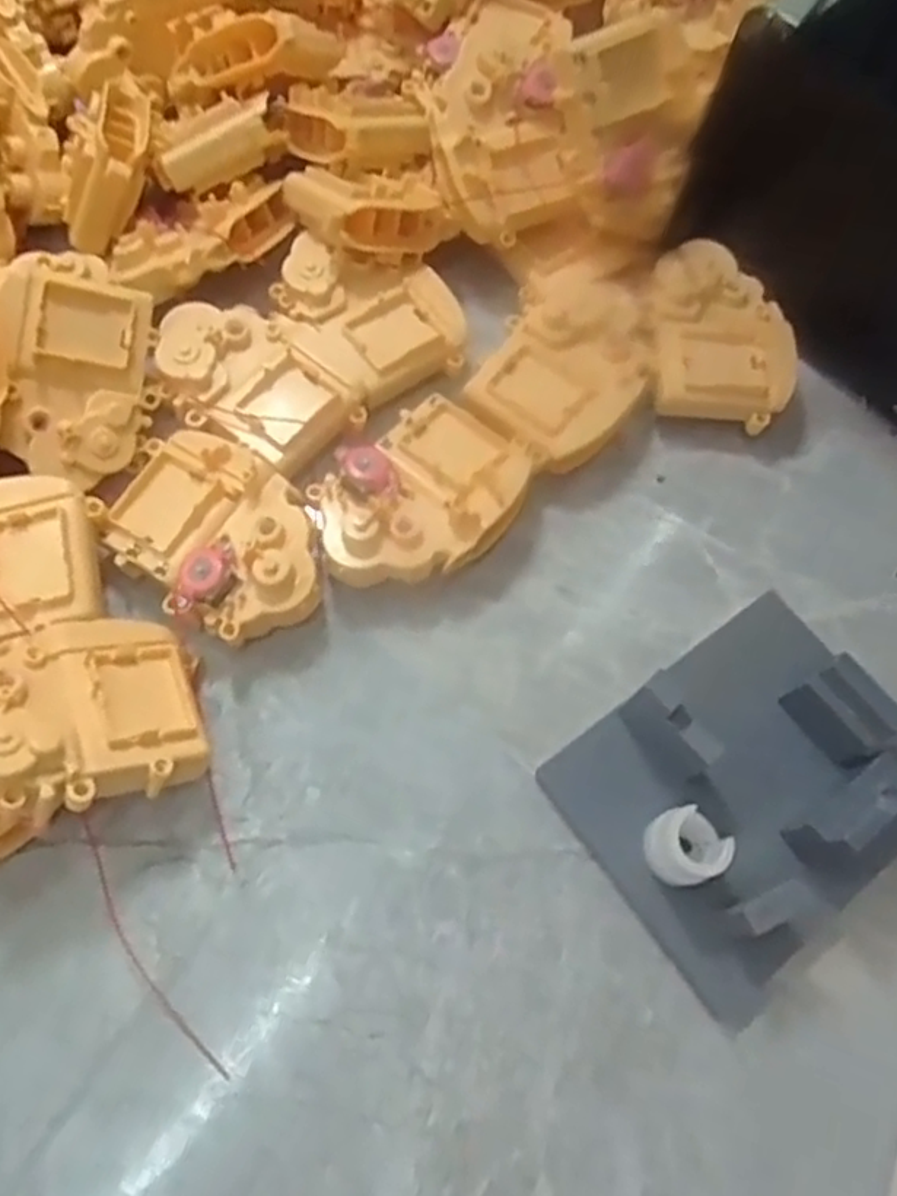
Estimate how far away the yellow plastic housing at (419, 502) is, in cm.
40.4
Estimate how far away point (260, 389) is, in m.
0.410
